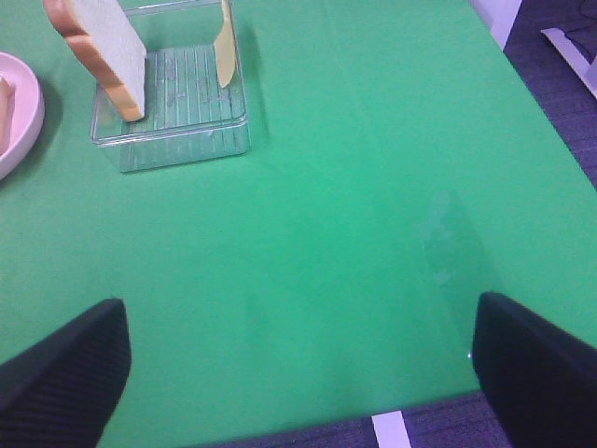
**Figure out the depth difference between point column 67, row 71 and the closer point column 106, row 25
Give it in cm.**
9.5

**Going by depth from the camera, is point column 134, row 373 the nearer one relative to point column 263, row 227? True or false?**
true

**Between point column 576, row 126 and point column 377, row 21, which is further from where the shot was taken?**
point column 576, row 126

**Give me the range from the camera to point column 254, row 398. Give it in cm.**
30.9

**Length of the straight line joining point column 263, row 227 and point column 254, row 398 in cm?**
13.3

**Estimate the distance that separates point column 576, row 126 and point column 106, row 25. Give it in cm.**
145.9

